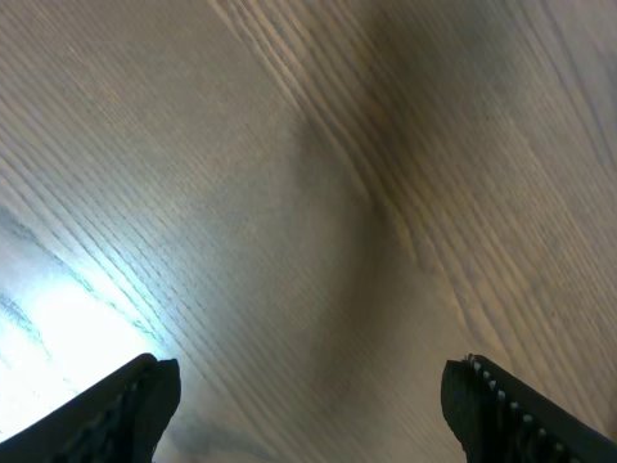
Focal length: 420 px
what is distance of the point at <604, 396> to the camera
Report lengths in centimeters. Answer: 39.3 cm.
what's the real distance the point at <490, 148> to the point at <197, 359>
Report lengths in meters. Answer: 0.286 m.
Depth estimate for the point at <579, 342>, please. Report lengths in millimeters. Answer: 381 mm.
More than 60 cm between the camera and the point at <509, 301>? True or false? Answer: False.
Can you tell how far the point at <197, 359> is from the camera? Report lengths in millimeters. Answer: 306 mm.
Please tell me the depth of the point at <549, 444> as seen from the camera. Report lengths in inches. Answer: 2.5 in.
